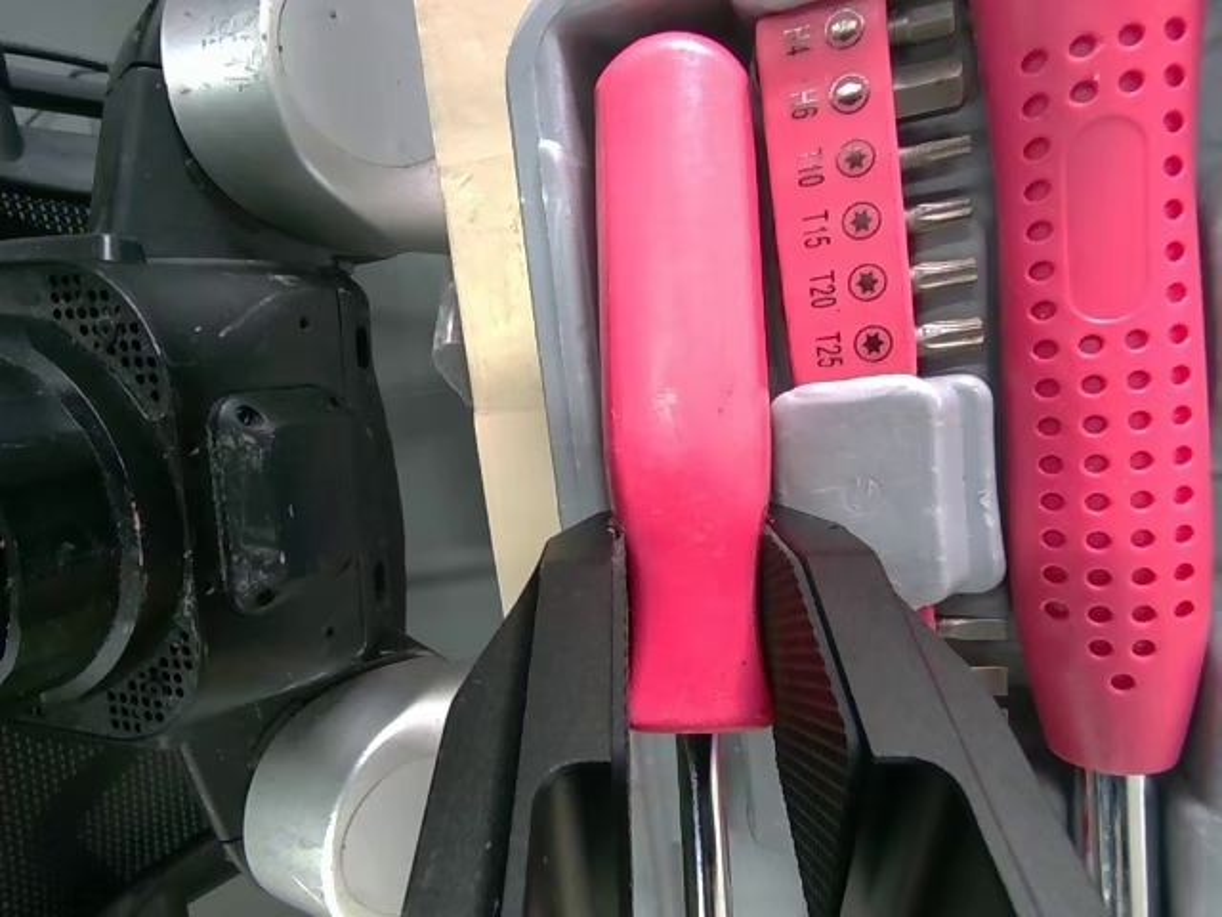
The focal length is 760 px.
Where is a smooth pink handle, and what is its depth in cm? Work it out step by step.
Pixel: (676, 287)
Endpoints: (604, 385), (766, 379)
Size in pixels = √((766 - 604)² + (385 - 379)²) = 162 px
True size ≈ 2.0 cm
Depth = focal length × true size / size in pixels = 760 × 2.0 / 162 = 9.4 cm
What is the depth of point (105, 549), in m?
0.19
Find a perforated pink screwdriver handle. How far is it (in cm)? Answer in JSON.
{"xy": [1098, 384], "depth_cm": 9.3}
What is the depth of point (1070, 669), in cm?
9.8
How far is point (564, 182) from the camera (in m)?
0.11
